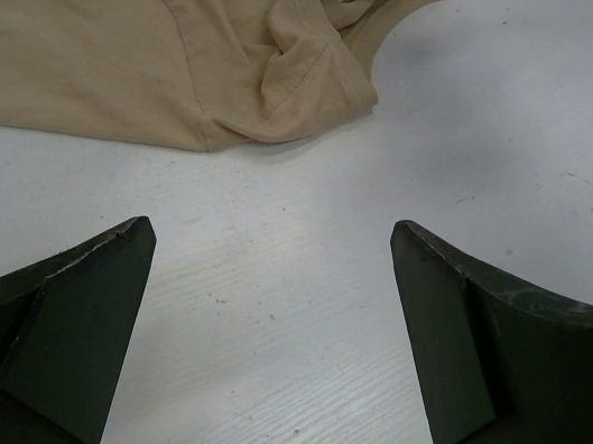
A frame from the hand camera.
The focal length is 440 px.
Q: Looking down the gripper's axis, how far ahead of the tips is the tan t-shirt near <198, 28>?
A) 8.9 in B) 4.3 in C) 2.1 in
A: A) 8.9 in
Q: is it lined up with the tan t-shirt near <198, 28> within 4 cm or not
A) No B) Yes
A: A) No
